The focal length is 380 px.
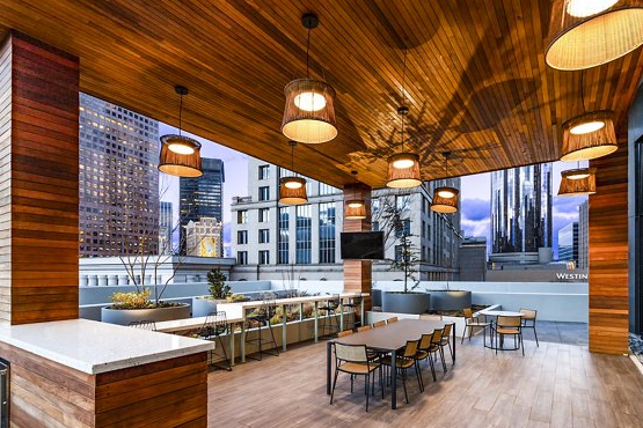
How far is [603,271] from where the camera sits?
6.41 metres

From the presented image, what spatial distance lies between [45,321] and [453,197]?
5954 millimetres

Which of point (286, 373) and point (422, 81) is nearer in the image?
point (422, 81)

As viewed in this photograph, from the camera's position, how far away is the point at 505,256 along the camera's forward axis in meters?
65.2

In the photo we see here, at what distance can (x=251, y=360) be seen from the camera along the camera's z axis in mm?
6294

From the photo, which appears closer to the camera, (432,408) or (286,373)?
(432,408)

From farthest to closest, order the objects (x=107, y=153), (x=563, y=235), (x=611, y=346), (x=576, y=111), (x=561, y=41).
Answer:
(x=563, y=235)
(x=107, y=153)
(x=611, y=346)
(x=576, y=111)
(x=561, y=41)

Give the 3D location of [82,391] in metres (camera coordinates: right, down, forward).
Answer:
(-1.39, 1.04, 2.26)

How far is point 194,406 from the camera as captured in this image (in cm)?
261

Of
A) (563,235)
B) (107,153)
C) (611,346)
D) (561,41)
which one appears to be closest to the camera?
(561,41)

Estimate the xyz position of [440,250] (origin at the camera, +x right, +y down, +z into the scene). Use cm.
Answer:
(1117, 340, 3516)

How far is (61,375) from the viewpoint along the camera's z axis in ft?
8.04

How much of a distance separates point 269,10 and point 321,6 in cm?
43

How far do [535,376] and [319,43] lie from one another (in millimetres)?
5190

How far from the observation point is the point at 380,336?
16.3 feet

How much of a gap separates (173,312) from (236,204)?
94.2 ft

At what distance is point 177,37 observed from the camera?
346 centimetres

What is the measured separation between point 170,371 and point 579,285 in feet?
36.7

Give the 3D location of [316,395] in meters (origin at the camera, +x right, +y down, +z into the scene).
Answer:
(-0.05, 2.18, 4.59)

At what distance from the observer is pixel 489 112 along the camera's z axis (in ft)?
16.5

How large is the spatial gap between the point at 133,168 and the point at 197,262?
61.1 feet

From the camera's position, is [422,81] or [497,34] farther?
[422,81]

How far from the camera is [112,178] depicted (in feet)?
28.5
